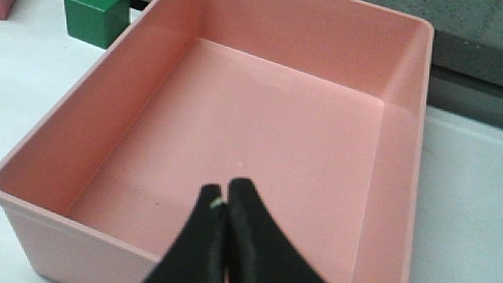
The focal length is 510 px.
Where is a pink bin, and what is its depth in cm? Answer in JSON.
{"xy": [283, 83], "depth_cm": 52.8}
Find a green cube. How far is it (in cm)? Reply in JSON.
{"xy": [96, 5], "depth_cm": 51.0}
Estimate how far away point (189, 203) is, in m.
0.40
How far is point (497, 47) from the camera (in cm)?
47.0
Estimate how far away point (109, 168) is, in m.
0.42
